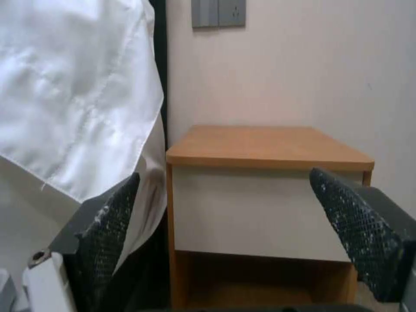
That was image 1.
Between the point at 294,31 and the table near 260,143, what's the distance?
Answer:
34.8 centimetres
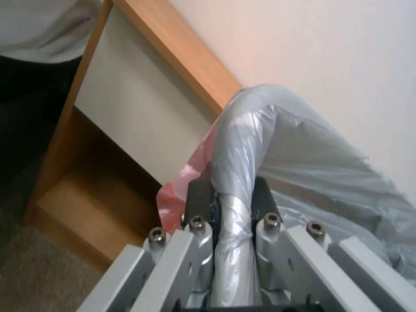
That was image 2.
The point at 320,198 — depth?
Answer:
17.7 centimetres
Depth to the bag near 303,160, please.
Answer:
16.7 centimetres
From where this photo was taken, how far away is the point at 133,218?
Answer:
61.2 centimetres
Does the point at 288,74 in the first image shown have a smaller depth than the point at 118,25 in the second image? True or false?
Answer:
false
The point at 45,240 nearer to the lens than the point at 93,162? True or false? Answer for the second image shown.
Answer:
true
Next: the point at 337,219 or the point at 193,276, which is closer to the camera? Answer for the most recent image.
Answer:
the point at 193,276
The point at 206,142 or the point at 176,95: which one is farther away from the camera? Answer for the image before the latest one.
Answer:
the point at 176,95
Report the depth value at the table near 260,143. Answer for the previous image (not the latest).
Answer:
49.2 centimetres
